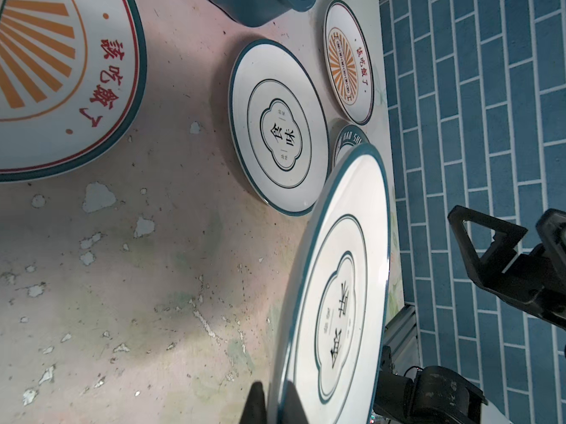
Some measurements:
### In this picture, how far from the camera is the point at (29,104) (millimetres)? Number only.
160

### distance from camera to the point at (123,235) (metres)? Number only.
0.195

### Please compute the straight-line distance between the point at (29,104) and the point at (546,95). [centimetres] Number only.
78.7

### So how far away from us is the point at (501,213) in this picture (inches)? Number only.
24.6

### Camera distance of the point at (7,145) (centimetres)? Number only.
14.7

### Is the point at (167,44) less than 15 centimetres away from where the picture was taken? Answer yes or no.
no

